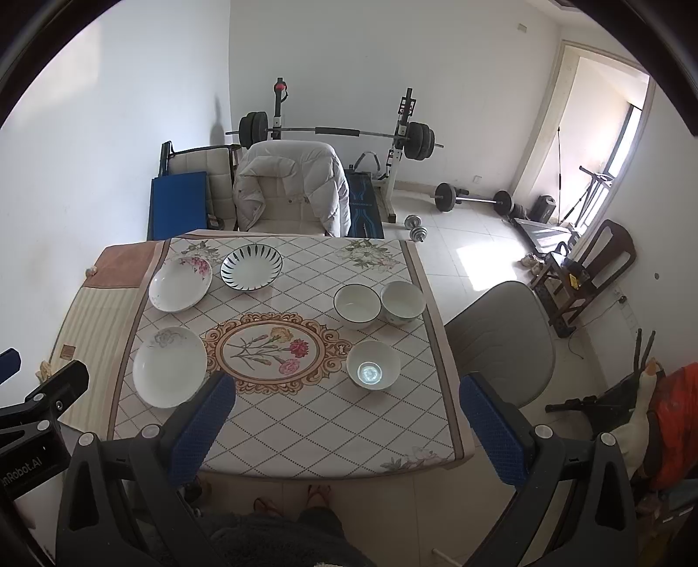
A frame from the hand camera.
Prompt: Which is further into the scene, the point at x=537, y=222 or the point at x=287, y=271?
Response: point at x=537, y=222

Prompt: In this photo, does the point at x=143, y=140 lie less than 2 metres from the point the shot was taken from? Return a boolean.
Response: true

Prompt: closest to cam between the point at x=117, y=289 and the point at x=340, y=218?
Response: point at x=117, y=289

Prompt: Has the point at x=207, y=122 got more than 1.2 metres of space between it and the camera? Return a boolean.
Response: true

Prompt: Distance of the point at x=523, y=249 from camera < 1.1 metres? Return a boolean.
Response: false

